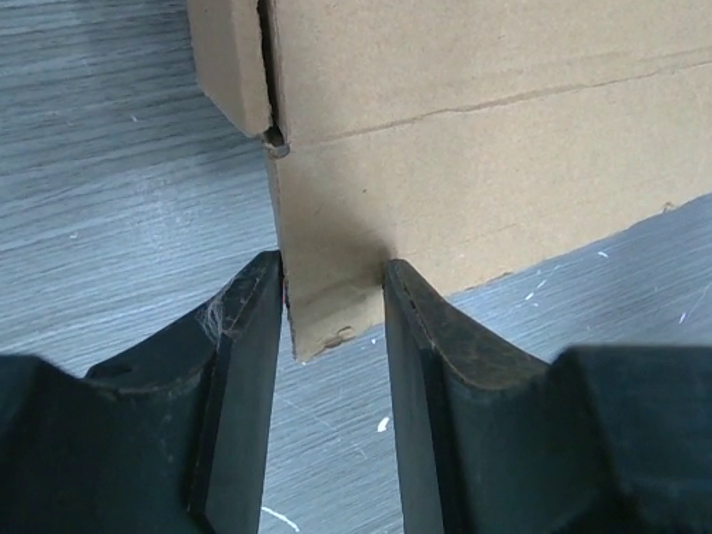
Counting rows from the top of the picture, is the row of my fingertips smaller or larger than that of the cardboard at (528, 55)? larger
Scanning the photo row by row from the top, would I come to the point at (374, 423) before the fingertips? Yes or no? no
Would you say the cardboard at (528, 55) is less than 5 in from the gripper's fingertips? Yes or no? yes
